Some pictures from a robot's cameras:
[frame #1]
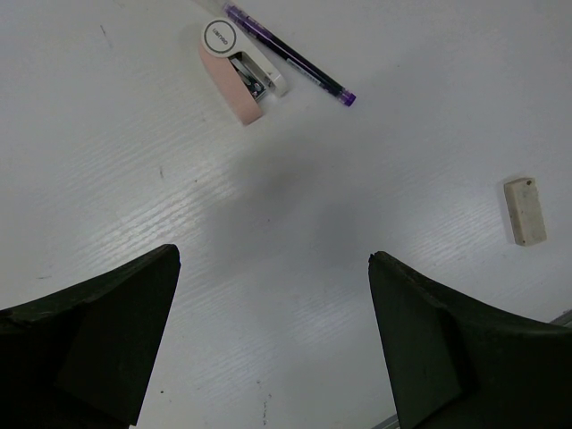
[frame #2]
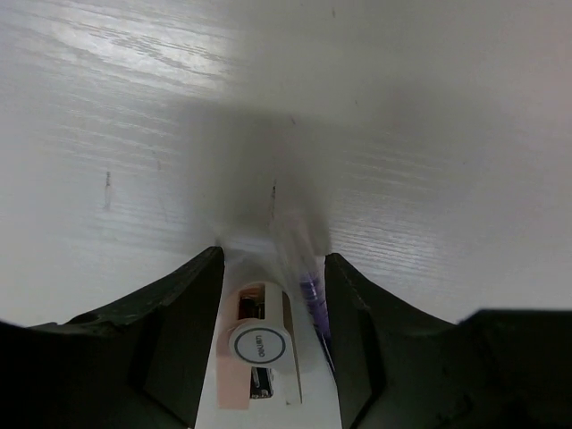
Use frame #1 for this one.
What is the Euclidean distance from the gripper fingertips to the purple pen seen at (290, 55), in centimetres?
around 17.2 cm

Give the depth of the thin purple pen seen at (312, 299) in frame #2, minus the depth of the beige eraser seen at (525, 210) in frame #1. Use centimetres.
-12.0 cm

